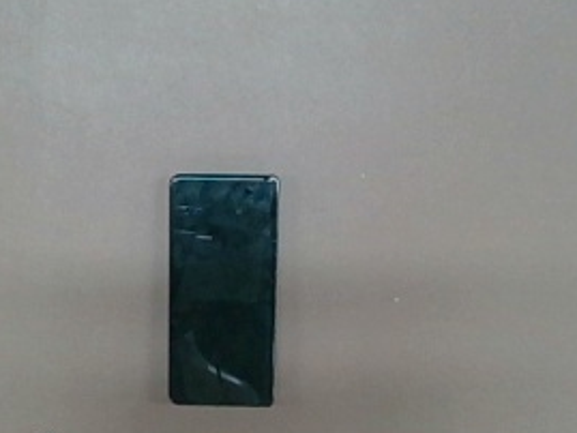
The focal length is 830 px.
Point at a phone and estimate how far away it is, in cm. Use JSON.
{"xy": [222, 213], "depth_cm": 54.8}
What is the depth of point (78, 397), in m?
0.576
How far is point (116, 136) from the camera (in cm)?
54.9
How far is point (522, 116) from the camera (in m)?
0.545
